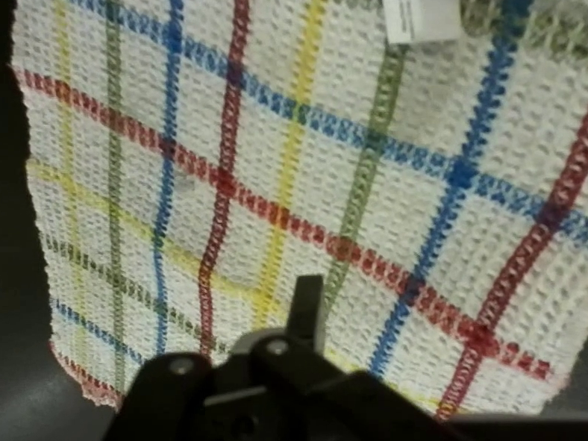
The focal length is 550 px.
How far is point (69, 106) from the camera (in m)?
0.235
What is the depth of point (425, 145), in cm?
16.7
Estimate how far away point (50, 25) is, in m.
0.221
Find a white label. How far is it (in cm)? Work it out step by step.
Location: (421, 11)
Edge pixels: (383, 11), (459, 6)
Size in the image = sqrt((459 - 383)^2 + (11 - 6)^2) = 76 px
Real size: about 2.1 cm
Depth = focal length * real size / size in the image = 550 * 2.1 / 76 = 15.2 cm
